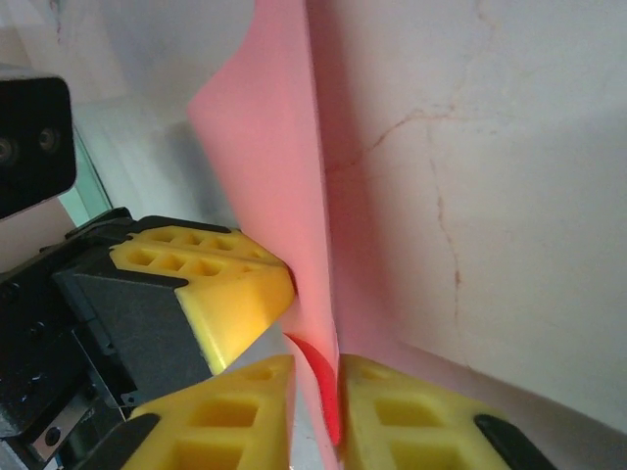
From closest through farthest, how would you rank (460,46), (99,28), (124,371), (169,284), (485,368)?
(460,46), (485,368), (169,284), (124,371), (99,28)

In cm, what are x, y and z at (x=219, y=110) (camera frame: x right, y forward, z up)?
(-3.2, 13.3, 4.3)

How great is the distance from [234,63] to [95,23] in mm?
168

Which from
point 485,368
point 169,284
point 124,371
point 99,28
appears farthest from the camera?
point 99,28

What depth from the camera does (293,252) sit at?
13.0 centimetres

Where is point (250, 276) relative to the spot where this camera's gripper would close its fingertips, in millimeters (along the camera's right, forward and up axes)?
(-22, 36, 20)

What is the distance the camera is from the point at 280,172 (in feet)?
0.39

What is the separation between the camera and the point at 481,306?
8.0cm

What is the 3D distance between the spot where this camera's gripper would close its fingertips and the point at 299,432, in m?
0.14

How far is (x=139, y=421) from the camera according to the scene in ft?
0.20

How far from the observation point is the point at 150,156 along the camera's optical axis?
0.781 ft

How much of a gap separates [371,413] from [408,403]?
11 millimetres

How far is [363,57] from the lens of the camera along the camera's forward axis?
0.261ft

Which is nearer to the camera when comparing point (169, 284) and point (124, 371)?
point (169, 284)

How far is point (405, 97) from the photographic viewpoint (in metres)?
0.08

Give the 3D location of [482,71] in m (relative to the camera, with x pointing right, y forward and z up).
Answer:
(0.028, 0.062, 0.027)

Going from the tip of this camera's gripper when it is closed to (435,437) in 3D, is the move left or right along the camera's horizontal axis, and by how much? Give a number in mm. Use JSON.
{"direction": "right", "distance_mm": 18}

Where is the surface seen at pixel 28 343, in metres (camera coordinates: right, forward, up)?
(-0.090, 0.122, -0.035)

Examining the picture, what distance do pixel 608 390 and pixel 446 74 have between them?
0.06 m

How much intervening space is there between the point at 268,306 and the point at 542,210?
0.09m

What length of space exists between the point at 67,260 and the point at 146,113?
106mm

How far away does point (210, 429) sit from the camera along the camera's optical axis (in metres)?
0.06

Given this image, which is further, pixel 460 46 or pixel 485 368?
pixel 485 368

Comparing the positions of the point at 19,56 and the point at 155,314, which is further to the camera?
the point at 19,56

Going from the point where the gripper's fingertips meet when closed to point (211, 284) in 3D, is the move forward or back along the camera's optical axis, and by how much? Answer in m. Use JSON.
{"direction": "forward", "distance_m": 0.029}

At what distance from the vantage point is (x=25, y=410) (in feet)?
0.40

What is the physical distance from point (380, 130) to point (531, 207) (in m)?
0.04
